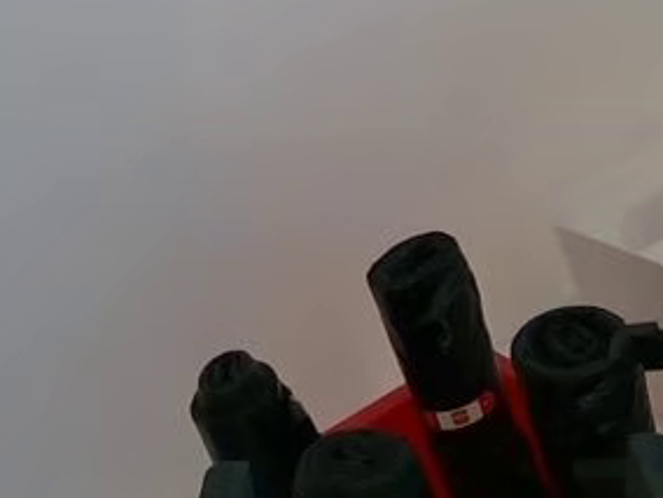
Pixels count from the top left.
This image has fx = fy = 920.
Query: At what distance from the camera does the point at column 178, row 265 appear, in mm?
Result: 522 millimetres
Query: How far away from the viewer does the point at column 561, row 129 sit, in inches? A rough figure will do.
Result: 24 inches
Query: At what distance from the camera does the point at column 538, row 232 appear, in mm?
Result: 621 millimetres
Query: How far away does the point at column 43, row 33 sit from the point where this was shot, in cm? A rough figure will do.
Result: 46 centimetres
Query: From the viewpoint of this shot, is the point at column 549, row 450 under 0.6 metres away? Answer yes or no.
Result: yes
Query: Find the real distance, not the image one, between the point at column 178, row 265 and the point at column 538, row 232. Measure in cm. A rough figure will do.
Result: 25 centimetres
